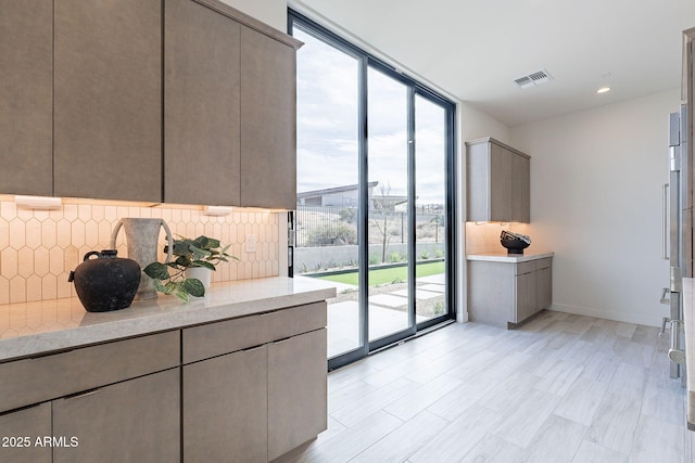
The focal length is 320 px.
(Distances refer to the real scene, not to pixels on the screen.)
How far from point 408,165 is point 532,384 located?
2.49 meters

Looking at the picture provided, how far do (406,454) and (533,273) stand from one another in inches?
138

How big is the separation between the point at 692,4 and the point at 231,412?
424cm

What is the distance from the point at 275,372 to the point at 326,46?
2.74m

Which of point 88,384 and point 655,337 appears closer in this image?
point 88,384

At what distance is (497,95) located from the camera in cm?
424

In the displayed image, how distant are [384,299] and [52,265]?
275 cm

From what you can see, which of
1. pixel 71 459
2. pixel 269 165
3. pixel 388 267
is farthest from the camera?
pixel 388 267

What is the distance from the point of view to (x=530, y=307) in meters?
4.30

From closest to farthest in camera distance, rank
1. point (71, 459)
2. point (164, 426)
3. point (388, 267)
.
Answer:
point (71, 459) → point (164, 426) → point (388, 267)

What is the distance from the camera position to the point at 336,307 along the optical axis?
3.04 m

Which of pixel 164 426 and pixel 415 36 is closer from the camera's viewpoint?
pixel 164 426

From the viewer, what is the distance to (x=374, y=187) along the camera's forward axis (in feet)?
10.9

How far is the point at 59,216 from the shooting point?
5.09 feet

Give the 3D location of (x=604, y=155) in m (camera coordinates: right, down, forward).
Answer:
(3.67, -1.09, 4.56)

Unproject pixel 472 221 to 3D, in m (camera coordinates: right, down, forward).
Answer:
(1.77, -0.14, 4.50)

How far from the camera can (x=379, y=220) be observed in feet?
11.1

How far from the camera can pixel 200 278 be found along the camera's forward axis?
174 cm

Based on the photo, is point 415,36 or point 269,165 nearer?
point 269,165

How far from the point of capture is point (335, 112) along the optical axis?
296 cm

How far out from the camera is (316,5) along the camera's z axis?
2531 mm

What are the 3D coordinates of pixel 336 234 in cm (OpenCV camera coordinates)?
(-11, 3, 298)

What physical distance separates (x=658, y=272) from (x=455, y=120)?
10.8 ft
